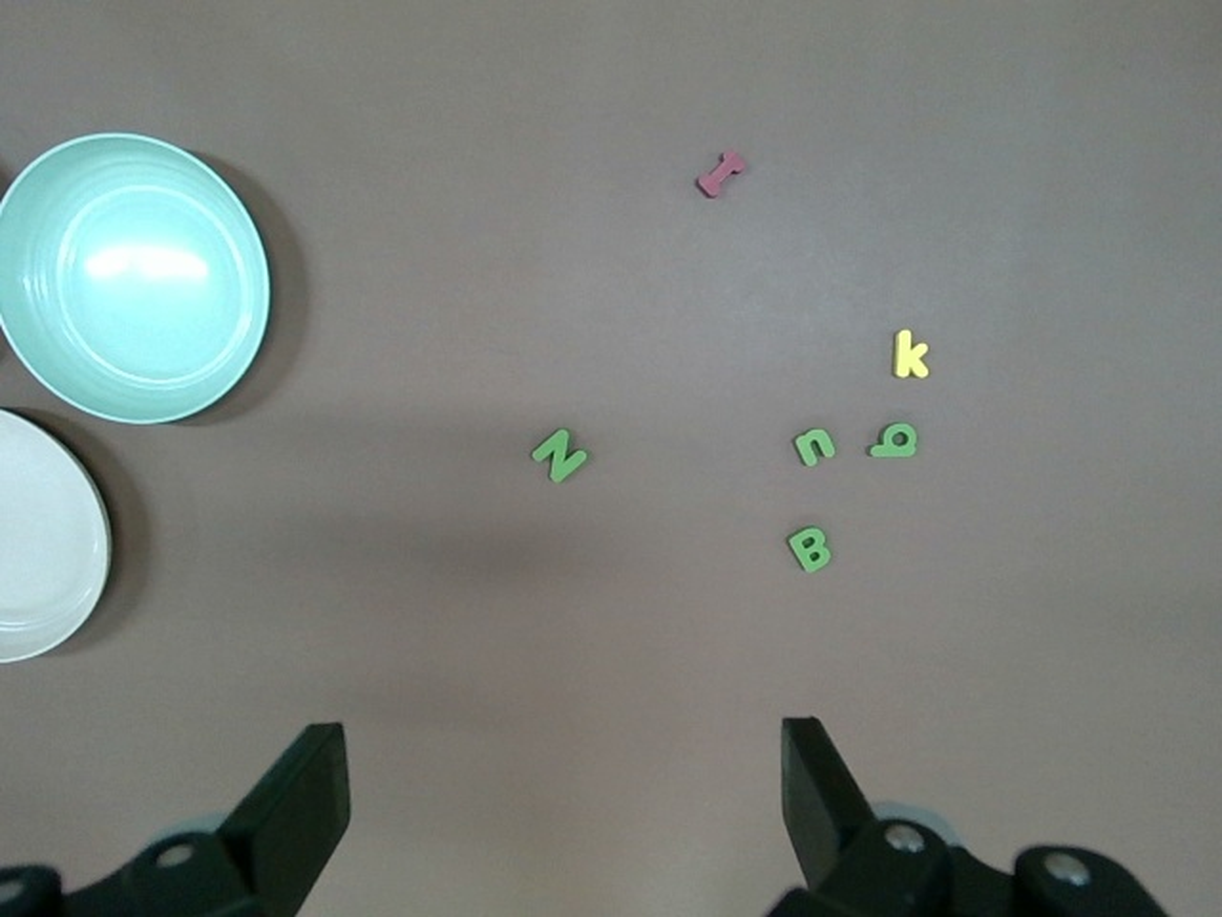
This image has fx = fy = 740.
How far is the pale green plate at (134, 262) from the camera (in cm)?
50.8
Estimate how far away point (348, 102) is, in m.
0.51
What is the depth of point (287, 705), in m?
0.59
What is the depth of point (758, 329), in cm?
53.1
